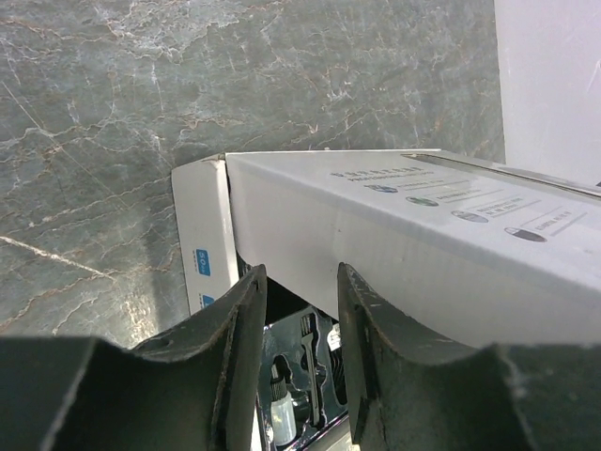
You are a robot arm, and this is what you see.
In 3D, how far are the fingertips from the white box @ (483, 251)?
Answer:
The distance from the fingertips to the white box @ (483, 251) is 7.0 cm.
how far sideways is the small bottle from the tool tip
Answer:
The left-right offset of the small bottle with respect to the end effector is 1.3 cm to the left.
